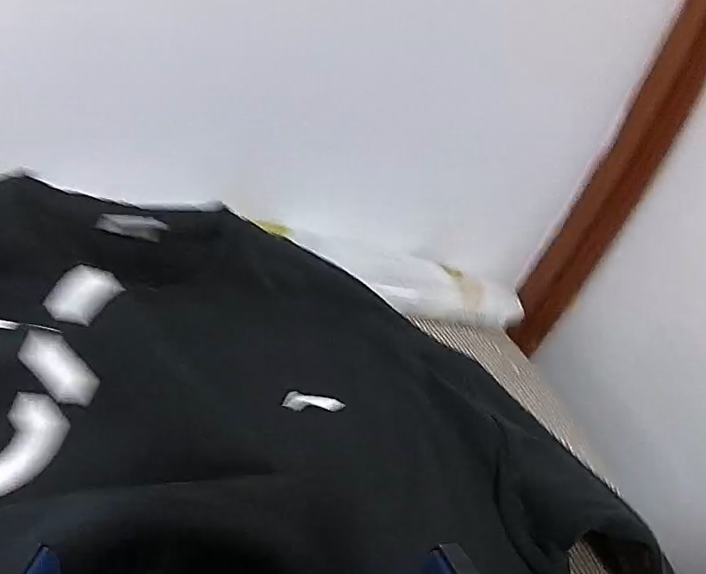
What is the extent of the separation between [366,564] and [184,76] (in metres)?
0.352

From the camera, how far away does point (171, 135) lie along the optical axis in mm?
400

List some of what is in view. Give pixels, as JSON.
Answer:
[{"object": "black sweatshirt", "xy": [266, 462]}]

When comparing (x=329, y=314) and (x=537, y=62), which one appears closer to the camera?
(x=329, y=314)

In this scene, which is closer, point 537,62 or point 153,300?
point 153,300

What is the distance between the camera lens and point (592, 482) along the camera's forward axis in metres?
0.383

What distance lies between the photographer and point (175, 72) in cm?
37.4

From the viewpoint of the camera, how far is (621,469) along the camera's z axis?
64.3cm

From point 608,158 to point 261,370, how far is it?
0.565m

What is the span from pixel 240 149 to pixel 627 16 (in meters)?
0.507

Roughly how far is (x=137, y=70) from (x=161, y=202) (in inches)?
4.47

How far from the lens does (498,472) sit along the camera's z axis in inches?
15.63

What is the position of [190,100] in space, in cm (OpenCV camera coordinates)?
(-11.6, -14.8, 39.2)

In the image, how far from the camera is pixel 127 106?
14.51 inches

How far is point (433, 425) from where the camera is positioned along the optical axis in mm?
410

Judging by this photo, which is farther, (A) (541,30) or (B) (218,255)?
(A) (541,30)

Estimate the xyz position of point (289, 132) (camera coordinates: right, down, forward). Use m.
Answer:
(-0.049, -0.132, 0.452)

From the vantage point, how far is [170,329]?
34.7cm
